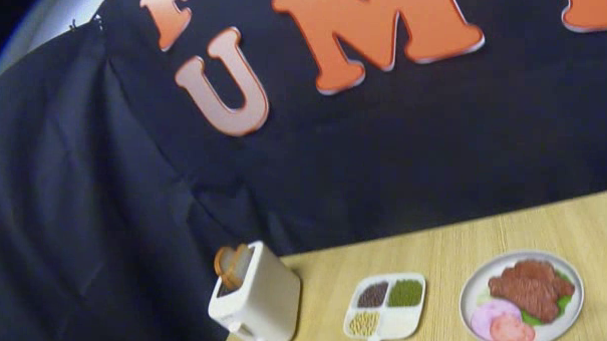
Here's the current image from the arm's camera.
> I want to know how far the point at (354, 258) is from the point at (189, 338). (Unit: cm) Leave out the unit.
73.9
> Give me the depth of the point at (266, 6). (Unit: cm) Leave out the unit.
65.1
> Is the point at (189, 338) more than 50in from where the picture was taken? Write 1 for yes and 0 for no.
0
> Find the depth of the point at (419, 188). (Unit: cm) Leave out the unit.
74.9
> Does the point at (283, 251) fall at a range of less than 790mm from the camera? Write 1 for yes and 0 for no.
0
